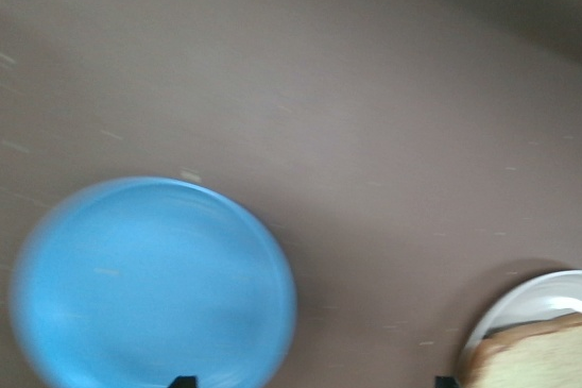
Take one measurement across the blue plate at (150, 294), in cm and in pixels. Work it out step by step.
Real span ≈ 22.8 cm
Edge pixels: (10, 305), (295, 293)
Span in pixels = √((295 − 10)² + (305 − 293)²) = 285 px
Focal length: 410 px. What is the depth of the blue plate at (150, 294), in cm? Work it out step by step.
Depth = focal length × real span / span in pixels = 410 × 22.8 / 285 = 32.8 cm
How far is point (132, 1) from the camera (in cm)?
30.6
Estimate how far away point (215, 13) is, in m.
0.32
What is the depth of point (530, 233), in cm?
38.2
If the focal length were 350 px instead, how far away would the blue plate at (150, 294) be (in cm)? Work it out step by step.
Depth = focal length × real span / span in pixels = 350 × 22.8 / 285 = 28.0 cm
